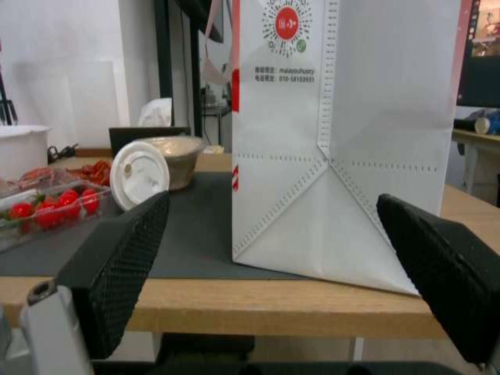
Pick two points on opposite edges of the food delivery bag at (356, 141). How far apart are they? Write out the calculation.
Real span: about 18.4 cm
Edge pixels: (232, 135), (449, 147)
Span in the image = sqrt((449 - 232)^2 + (147 - 135)^2) = 217 px
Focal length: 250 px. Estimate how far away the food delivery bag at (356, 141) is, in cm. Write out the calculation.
Distance = focal length * real span / span in the image = 250 * 18.4 / 217 = 21.2 cm
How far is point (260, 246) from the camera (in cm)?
26.0
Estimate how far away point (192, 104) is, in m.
1.412
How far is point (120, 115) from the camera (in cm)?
81.3
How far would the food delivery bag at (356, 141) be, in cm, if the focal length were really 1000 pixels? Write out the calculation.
Distance = focal length * real span / span in the image = 1000 * 18.4 / 217 = 84.8 cm
